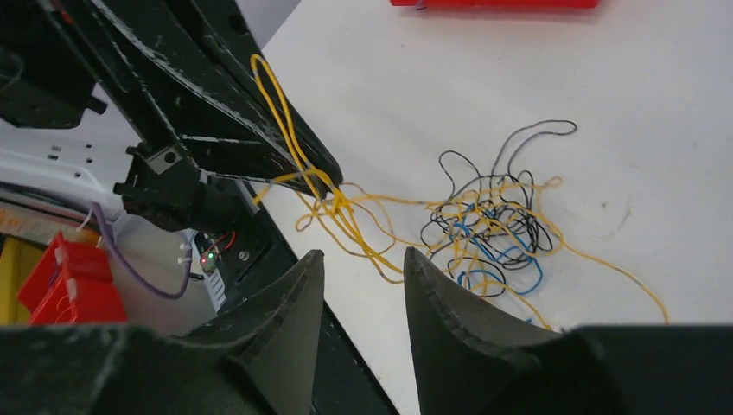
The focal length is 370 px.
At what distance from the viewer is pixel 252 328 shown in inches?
2.82

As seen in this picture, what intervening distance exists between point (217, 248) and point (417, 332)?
0.457 metres

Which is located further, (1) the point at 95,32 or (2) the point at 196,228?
(2) the point at 196,228

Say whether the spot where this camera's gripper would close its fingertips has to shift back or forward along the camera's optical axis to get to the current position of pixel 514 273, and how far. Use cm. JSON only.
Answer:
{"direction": "forward", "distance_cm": 15.0}

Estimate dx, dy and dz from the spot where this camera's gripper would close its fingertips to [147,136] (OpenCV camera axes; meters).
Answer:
(-0.110, -0.056, 0.039)

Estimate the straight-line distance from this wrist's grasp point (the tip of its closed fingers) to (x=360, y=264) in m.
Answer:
0.236

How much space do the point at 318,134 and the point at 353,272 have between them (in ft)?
0.664

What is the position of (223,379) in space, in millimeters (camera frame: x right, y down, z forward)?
(-19, 22, 49)

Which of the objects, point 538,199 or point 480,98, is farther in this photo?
point 480,98

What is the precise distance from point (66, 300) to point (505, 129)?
2.202 feet

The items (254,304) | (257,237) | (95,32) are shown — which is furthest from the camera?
(257,237)

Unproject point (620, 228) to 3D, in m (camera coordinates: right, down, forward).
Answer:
(0.186, 0.013, 0.271)

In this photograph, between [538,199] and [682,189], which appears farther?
[538,199]

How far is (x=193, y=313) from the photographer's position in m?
0.502

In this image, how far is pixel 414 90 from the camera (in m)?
0.428

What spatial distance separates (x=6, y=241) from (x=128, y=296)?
2556 mm

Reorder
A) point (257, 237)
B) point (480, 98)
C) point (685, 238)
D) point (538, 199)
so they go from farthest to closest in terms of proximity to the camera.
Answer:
point (257, 237)
point (480, 98)
point (538, 199)
point (685, 238)

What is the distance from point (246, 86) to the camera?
0.536 ft

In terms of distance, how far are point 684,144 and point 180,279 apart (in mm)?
597

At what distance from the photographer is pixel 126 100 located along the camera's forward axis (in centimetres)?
17.6

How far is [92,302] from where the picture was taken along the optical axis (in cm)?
55.7

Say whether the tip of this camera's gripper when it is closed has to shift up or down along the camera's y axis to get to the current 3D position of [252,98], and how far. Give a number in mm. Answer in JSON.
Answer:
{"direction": "up", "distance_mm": 67}

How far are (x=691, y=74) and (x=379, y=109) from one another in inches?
11.22

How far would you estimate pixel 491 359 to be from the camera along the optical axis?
4.4 centimetres

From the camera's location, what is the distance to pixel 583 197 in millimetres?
292

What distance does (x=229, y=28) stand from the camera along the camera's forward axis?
161 mm

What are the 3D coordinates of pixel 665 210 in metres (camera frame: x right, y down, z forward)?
(0.210, 0.000, 0.261)
